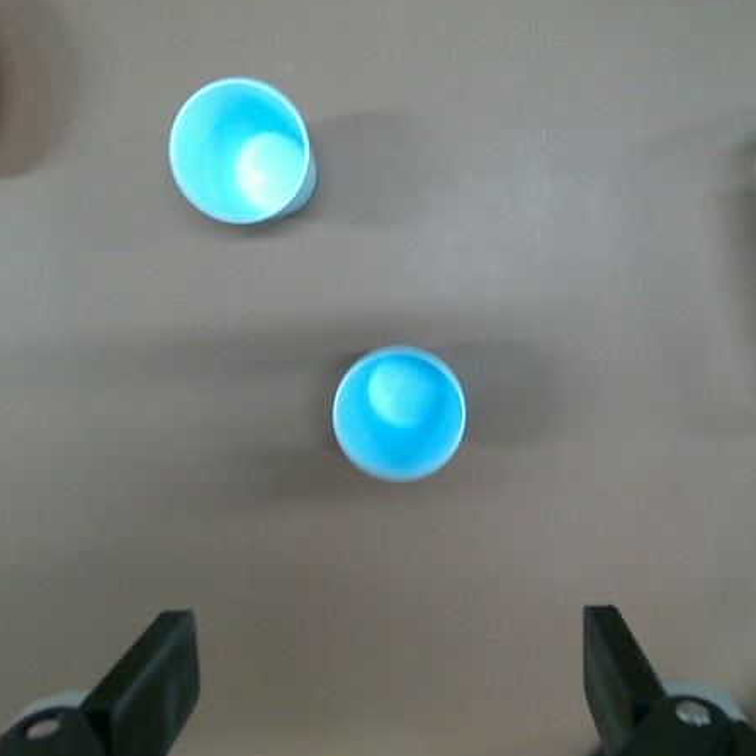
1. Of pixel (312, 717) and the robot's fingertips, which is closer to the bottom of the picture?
Pixel (312, 717) is nearer the bottom of the picture than the robot's fingertips.
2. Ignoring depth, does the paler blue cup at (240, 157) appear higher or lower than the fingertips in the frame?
In the frame, the paler blue cup at (240, 157) appears higher than the fingertips.
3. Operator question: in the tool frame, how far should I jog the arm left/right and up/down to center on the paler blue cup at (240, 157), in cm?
The gripper should go 11.4 cm left and 17.1 cm up.
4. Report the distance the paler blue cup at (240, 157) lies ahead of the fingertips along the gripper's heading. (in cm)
28.8 cm in the pointing direction.
